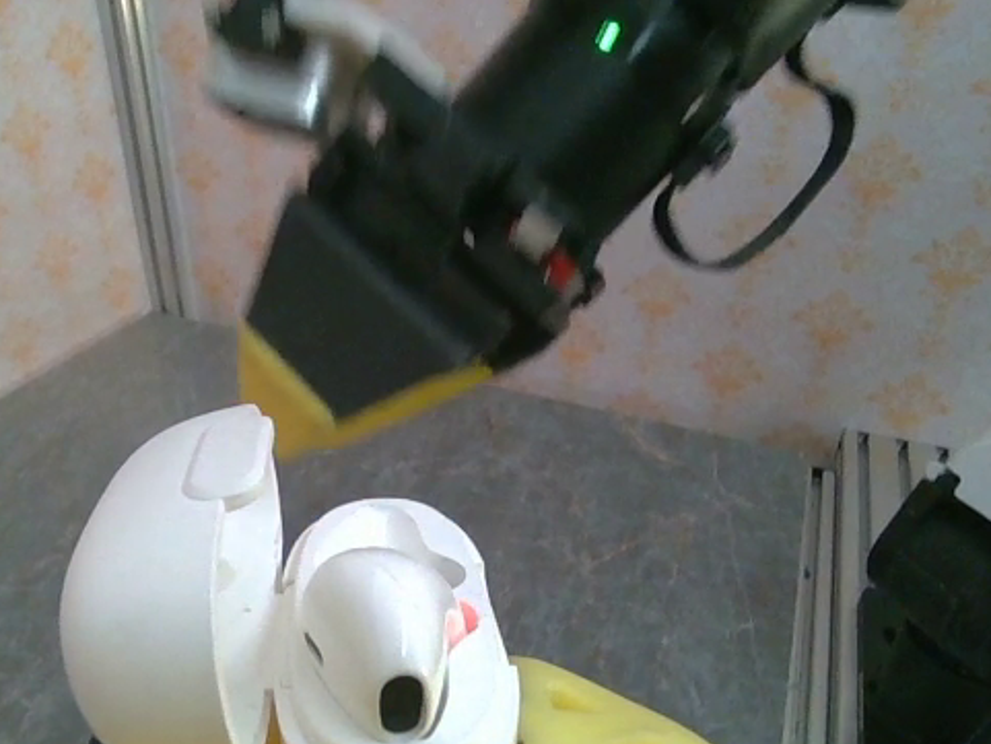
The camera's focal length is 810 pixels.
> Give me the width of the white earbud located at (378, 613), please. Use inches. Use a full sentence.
The estimated width of the white earbud located at (378, 613) is 0.5 in.
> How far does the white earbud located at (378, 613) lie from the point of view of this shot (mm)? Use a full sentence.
The white earbud located at (378, 613) lies at roughly 64 mm from the camera.
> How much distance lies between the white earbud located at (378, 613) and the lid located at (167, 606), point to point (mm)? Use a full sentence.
Measured point to point, the white earbud located at (378, 613) and the lid located at (167, 606) are 16 mm apart.
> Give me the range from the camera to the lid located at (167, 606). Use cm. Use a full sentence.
The lid located at (167, 606) is at a depth of 5.8 cm.
